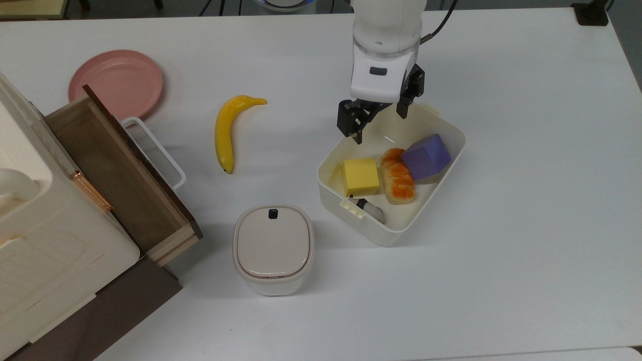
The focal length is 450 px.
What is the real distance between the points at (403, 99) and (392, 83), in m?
0.151
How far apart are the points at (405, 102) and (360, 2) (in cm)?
23.6
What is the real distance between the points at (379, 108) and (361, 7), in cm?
19.2
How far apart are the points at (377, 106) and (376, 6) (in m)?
0.197
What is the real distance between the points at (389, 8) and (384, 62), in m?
0.078
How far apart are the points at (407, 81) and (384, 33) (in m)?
0.122
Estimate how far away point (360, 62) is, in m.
0.561
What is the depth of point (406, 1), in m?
0.485
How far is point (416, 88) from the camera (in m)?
0.707
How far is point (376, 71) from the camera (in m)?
0.556
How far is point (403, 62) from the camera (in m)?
0.554
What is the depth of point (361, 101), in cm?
66.4
